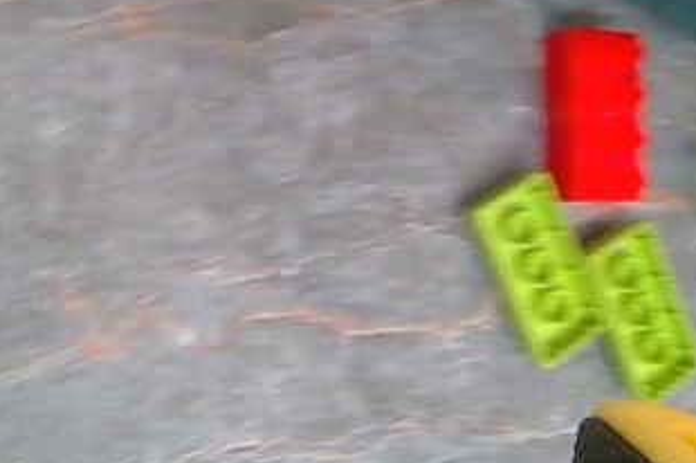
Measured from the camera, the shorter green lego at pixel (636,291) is 33.7 cm away.
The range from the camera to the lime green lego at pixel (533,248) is 32.0 cm.
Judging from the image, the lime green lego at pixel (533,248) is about 6.5 cm long.
